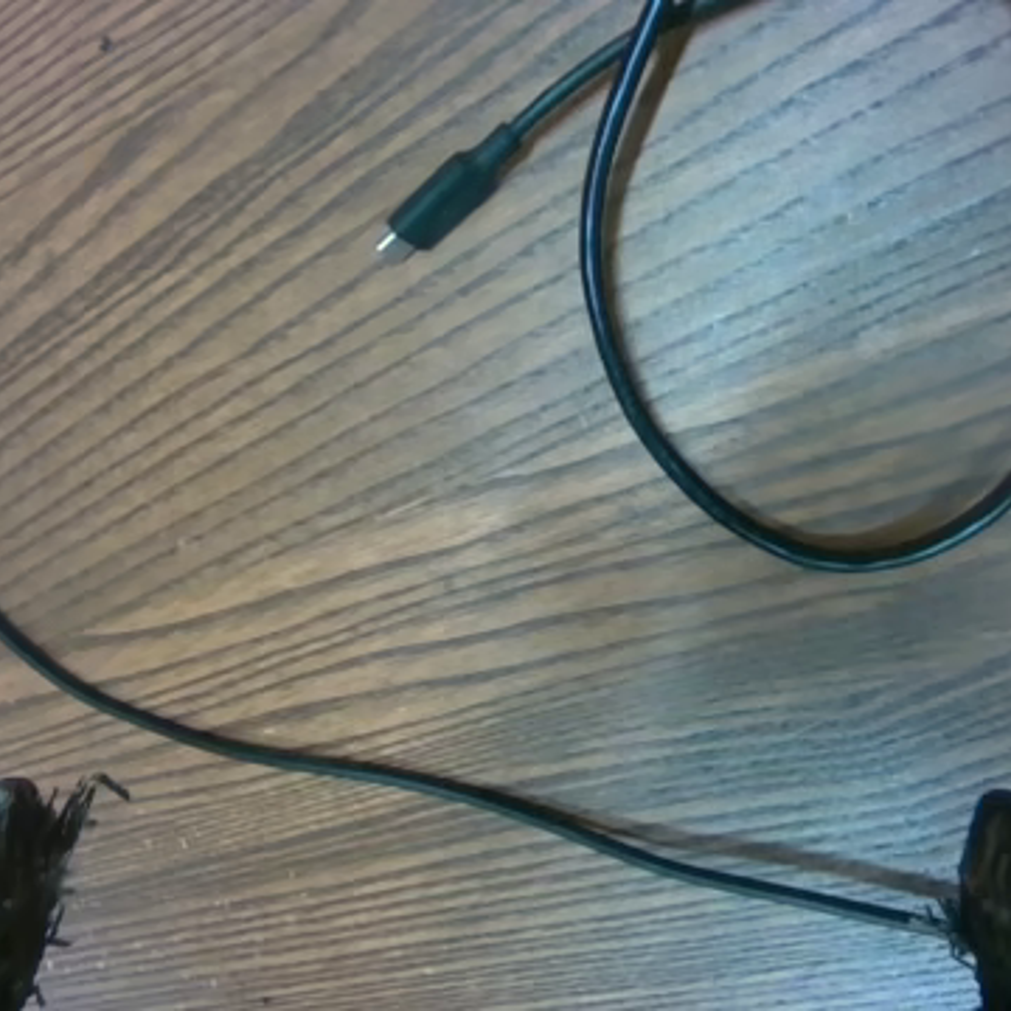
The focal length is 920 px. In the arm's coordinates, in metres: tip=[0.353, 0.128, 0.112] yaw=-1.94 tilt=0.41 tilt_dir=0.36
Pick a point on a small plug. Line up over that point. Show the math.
Small plug: at (456, 192)
Going straight down, the gripper lands at: (673, 590)
Gap right in the image ≈ -0.049 m
Gap up in the image ≈ 0.088 m
Image right, in the arm's axes = (cos(yaw), sin(yaw)) = (cos(-1.94), sin(-1.94)) = (-0.361, -0.933)
Image up, in the arm's axes = (-sin(yaw), cos(yaw)) = (0.933, -0.361)
Move = gap right × image right + gap up × image up = -0.049 × (-0.361, -0.933) + 0.088 × (0.933, -0.361) = (0.100, 0.014) m
Target = tip + move = (0.353, 0.128) + (0.100, 0.014) = (0.453, 0.142) m
Length of the move = √(0.100² + 0.014²) = 0.101 m
Lined up before the move (within 0.02 m)? 0.101 ≥ 0.02, so no
